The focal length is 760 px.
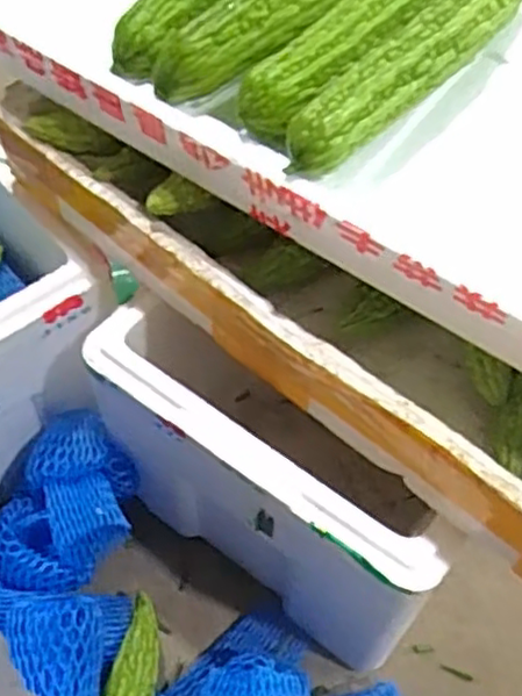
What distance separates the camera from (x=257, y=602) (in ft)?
2.149

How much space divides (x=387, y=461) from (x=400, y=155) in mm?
195

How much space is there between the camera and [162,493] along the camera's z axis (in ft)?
2.119

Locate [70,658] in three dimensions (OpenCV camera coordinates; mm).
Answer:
(-138, 225, 537)

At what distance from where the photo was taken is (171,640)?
646 millimetres

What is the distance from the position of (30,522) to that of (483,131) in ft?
1.495

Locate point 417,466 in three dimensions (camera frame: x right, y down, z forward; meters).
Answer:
(0.093, 0.071, 0.451)

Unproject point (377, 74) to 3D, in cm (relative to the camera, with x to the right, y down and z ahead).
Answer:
(6.8, -15.9, 45.4)

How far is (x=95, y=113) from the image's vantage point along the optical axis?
0.525 m

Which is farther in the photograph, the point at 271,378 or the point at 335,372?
the point at 271,378

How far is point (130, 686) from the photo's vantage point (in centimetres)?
57.0

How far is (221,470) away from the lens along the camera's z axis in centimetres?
50.5

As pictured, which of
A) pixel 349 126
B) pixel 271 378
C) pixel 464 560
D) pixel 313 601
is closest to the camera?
pixel 349 126

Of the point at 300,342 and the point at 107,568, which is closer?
the point at 300,342

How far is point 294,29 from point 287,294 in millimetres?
171

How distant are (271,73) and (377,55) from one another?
63mm

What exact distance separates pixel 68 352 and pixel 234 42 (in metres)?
0.269

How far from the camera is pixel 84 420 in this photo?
24.61 inches

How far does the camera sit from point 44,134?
55.3 centimetres

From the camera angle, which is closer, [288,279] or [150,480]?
[288,279]

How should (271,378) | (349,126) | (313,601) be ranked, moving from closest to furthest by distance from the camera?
(349,126) → (271,378) → (313,601)

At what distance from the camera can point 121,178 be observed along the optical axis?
55.9 cm

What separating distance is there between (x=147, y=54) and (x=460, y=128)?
8.26 inches
